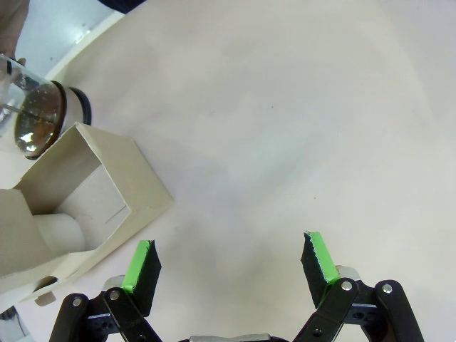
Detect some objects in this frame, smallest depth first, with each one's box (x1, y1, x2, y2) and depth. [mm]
white cylinder: [33, 214, 86, 256], 230 mm
open cardboard box: [0, 123, 172, 312], 264 mm

